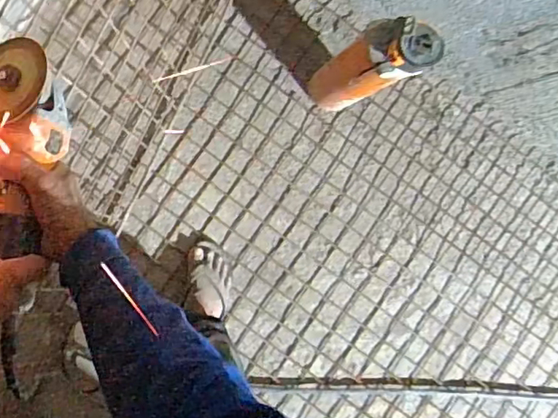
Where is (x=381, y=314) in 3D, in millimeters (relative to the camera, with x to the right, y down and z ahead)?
(224, 241, 1363)

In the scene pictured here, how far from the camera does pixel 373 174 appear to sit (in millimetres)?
1348

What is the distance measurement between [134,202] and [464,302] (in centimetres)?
81.2

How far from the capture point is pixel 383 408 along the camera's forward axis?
1.369 metres

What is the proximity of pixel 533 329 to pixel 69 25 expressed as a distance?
1.318 meters

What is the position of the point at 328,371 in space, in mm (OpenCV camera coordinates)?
(101, 374, 1347)

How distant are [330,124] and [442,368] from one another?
634mm

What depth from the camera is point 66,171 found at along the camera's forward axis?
53.9 cm

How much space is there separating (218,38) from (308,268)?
1.913 feet

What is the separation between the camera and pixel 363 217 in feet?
4.438

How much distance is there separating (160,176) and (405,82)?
25.15 inches

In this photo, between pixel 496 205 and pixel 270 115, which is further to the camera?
pixel 496 205

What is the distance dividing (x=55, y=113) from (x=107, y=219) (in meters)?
0.661

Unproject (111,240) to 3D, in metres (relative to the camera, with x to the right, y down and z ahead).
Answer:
(-0.169, 0.030, 0.522)

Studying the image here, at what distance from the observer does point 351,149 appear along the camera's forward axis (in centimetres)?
133.8

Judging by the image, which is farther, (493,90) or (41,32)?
(493,90)

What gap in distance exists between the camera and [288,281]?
1.318 meters

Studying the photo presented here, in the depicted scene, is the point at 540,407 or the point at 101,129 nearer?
the point at 101,129

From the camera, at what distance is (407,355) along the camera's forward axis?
1.385m

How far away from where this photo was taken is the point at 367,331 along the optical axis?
1361mm

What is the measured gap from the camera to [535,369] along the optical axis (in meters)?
1.440
